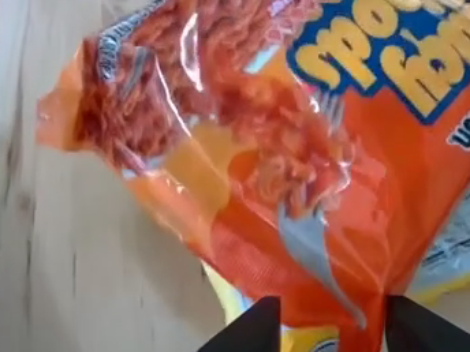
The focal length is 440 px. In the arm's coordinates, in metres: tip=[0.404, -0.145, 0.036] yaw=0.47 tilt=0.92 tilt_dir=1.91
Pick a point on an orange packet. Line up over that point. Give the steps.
Orange packet: at (310, 143)
Going straight down, the gripper lands at: (340, 318)
Error right in the image ≈ -0.011 m
Error up in the image ≈ 0.035 m
Image right, in the arm's axes = (cos(yaw), sin(yaw)) = (cos(0.47), sin(0.47)) = (0.892, 0.453)
Image up, in the arm's axes = (-sin(yaw), cos(yaw)) = (-0.453, 0.892)
Move = error right × image right + error up × image up = -0.011 × (0.892, 0.453) + 0.035 × (-0.453, 0.892) = (-0.026, 0.026) m
Goal = tip + move = (0.404, -0.145) + (-0.026, 0.026) = (0.378, -0.119) m
Length of the move = √((-0.026)² + 0.026²) = 0.037 m
Lined up before moving (within 0.02 m)? 0.037 ≥ 0.02, so no
